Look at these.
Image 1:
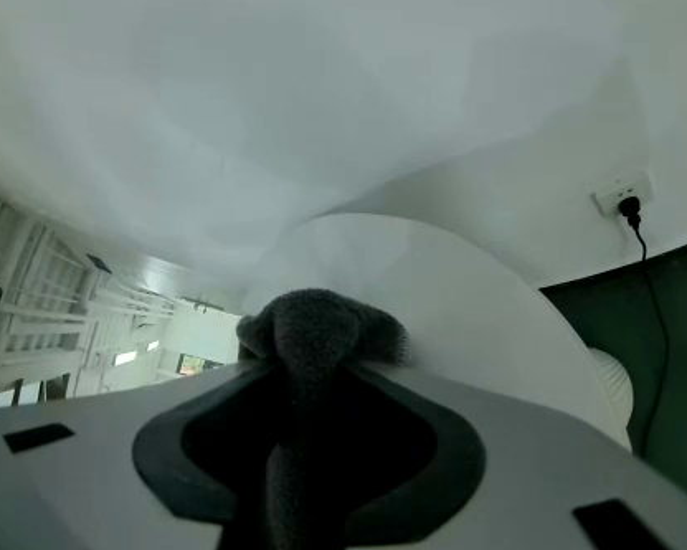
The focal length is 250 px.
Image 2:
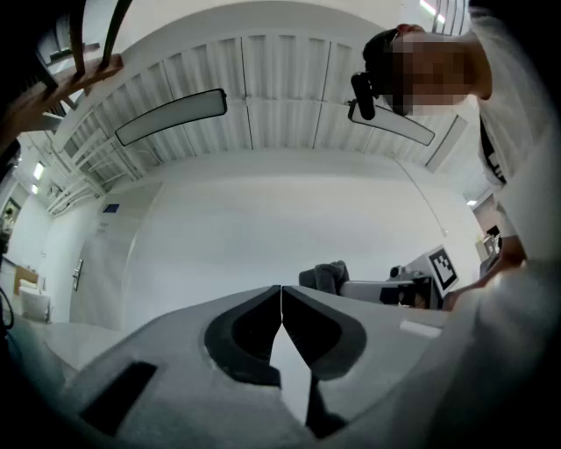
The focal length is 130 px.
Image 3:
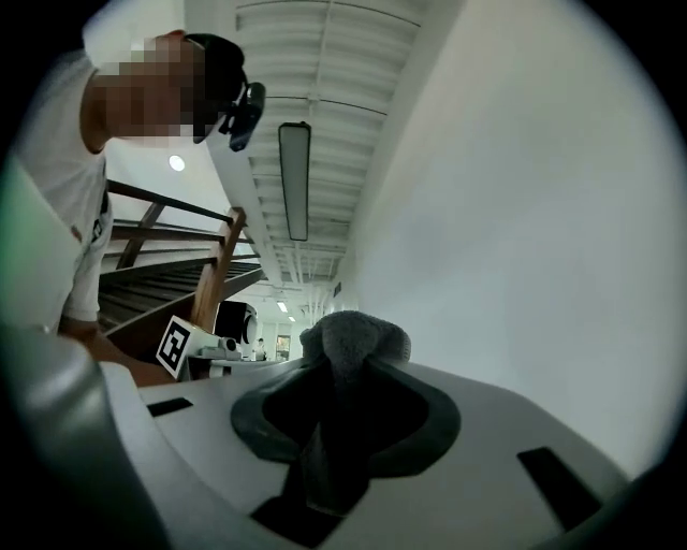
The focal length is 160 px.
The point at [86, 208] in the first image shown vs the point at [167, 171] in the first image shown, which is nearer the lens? point at [167, 171] in the first image shown
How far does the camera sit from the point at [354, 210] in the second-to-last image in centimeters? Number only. 102.9
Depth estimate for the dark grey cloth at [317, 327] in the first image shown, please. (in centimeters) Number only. 10.1
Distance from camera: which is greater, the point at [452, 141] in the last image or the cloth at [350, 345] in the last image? point at [452, 141] in the last image
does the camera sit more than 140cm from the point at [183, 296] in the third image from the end yep
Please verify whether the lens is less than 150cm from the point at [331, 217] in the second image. yep
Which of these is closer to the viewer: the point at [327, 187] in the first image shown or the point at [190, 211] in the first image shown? point at [327, 187] in the first image shown
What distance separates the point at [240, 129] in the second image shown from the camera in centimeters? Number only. 127.2
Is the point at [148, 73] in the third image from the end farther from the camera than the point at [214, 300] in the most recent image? nope
